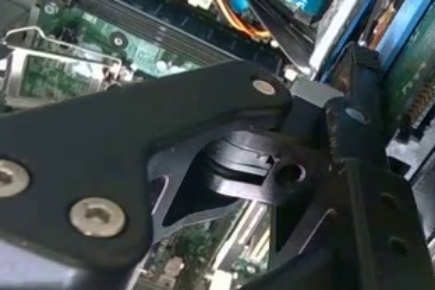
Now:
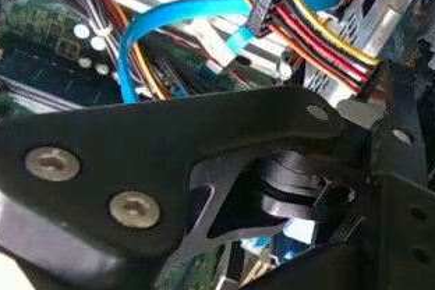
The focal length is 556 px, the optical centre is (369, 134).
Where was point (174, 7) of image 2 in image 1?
out of view
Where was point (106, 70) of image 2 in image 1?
out of view
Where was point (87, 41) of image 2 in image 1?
out of view
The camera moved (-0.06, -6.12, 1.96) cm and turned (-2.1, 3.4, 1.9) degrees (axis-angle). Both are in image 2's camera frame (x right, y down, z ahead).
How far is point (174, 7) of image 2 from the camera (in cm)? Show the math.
Match in image 1: out of view, so can't triangulate
Estimated depth ≈ 17.0 cm
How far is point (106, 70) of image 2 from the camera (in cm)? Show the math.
Match in image 1: out of view, so can't triangulate
Estimated depth ≈ 29.4 cm
